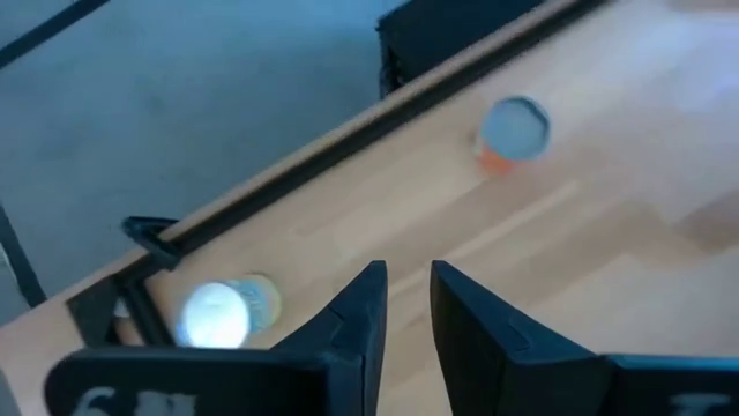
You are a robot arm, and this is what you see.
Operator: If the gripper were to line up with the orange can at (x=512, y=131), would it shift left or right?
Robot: right
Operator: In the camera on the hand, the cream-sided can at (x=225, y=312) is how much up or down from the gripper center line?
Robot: 13.6 cm down
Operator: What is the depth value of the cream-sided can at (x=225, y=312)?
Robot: 32.1 cm
